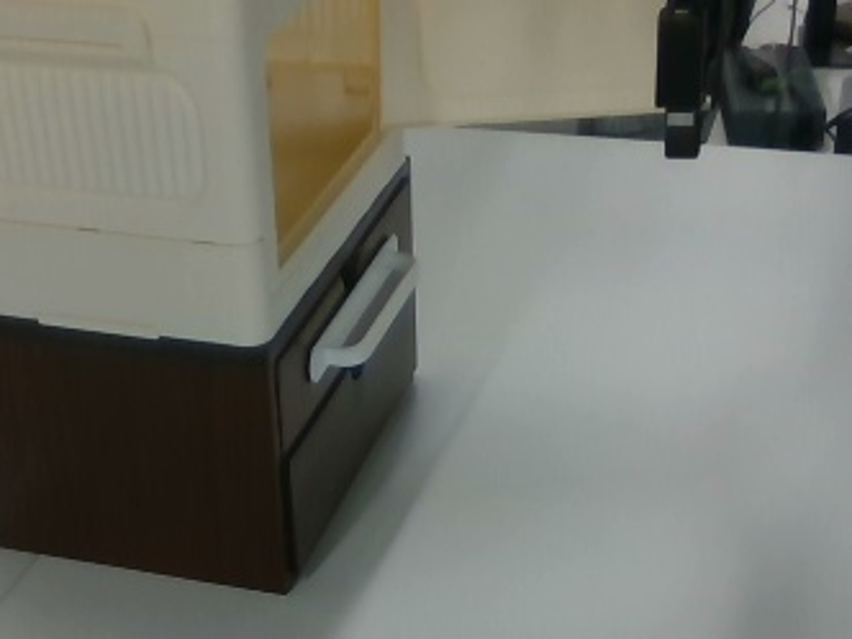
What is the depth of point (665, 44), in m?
0.96
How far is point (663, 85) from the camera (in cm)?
97.6
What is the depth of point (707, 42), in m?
0.99
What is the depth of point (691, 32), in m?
0.95
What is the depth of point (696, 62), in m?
0.96
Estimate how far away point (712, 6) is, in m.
0.98
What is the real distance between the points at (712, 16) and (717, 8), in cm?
0.5
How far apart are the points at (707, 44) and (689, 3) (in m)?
0.03
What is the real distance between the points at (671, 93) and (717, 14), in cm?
6.0
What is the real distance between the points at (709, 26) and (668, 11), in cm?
4.7
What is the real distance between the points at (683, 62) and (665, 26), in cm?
2.5
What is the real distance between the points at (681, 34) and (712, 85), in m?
0.14
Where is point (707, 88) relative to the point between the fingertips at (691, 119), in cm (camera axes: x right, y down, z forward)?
1.7, -2.9, 2.7
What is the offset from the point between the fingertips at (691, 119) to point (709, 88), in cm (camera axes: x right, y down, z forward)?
1.9, -2.9, 2.6
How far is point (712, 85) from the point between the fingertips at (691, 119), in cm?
4.4
